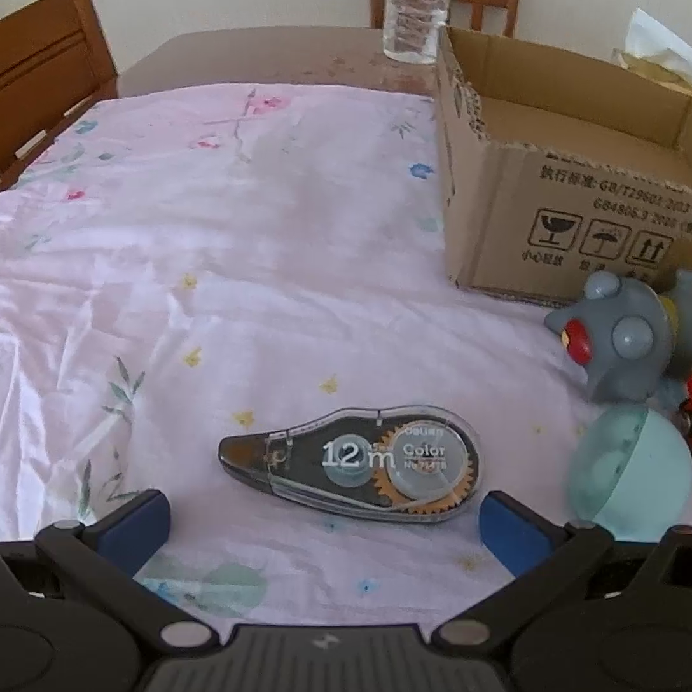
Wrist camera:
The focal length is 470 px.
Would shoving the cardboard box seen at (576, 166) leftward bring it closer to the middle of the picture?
yes

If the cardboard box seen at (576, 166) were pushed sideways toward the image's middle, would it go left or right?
left

